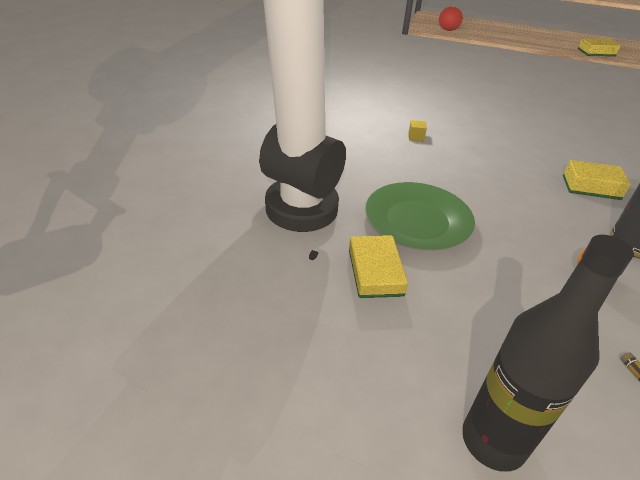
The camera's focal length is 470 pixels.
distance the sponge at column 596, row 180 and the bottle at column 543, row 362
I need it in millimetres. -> 661 mm
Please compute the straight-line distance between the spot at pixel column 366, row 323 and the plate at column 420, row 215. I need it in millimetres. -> 278 mm
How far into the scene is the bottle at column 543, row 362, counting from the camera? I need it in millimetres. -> 405 mm
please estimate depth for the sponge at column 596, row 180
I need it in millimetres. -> 921 mm
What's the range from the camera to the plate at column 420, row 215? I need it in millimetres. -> 863 mm
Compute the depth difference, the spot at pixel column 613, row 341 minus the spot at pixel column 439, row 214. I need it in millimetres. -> -199 mm
